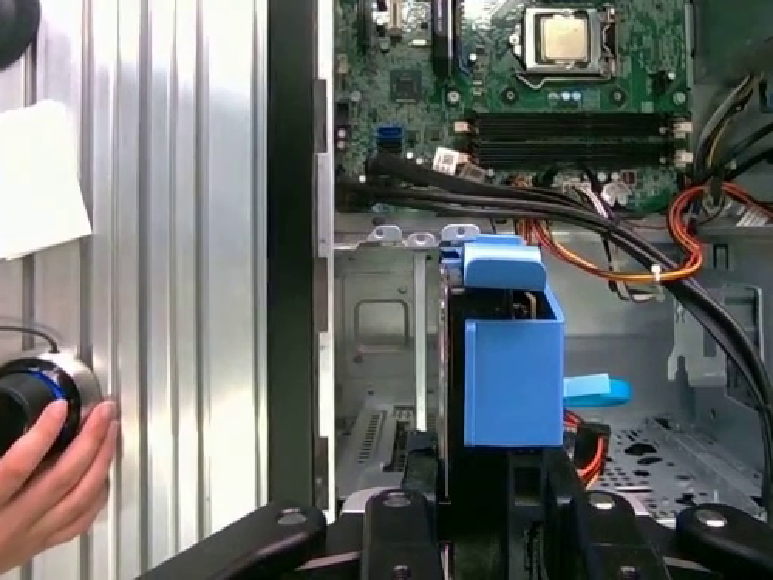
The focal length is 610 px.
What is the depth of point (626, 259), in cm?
36.5
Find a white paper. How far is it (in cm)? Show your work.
Location: (20, 153)
Edges: (10, 111), (46, 246)
Size in the image = √((46 - 10)² + (246 - 111)²) = 140 px
Real size ≈ 9.6 cm
Depth = focal length · real size / size in the image = 610 · 9.6 / 140 = 41.8 cm
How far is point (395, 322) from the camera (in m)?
0.423
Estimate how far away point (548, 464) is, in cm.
12.5
